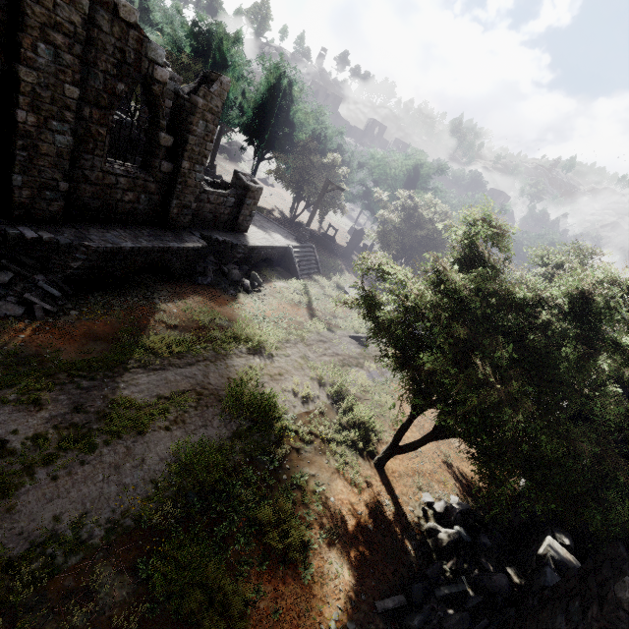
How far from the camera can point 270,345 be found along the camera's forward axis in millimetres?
12062

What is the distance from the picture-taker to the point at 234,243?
16.4 m

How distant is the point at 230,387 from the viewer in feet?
31.2

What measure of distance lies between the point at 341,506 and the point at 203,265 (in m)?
11.9

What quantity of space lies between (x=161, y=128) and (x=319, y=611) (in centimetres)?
1481

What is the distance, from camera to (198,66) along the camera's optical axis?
27703 mm

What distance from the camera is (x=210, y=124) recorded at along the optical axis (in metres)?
12.8

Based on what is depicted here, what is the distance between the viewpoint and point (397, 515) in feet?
27.5

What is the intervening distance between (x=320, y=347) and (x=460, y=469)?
720cm

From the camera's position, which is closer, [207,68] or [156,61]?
[156,61]

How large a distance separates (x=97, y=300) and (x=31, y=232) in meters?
2.48

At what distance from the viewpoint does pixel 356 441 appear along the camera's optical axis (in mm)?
10172

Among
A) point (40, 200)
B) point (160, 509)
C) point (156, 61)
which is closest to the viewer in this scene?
point (160, 509)

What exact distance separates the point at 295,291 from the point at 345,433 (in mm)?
9872

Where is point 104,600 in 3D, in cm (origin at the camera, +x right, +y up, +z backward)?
(-305, -417, -457)

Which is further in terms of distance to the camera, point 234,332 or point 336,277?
point 336,277

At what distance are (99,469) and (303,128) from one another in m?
35.0

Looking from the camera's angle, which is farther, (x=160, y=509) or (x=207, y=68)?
(x=207, y=68)

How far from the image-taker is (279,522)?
6746mm

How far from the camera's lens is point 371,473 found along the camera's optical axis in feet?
30.5

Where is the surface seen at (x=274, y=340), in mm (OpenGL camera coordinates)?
(-1657, -1084, -13094)

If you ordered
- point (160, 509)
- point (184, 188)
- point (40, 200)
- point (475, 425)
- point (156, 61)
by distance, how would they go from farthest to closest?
point (184, 188) → point (156, 61) → point (40, 200) → point (475, 425) → point (160, 509)

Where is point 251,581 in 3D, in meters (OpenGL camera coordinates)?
(-1.12, -4.73, -5.58)
